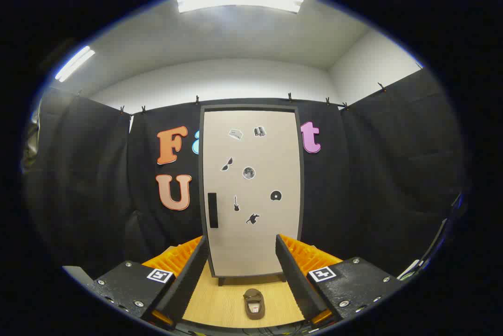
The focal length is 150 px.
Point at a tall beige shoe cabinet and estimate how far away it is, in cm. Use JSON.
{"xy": [252, 191], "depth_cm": 51.0}
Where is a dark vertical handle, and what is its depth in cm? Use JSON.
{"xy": [213, 210], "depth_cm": 50.0}
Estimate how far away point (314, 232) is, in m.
0.98
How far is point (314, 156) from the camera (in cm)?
101.8
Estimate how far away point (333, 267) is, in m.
0.07
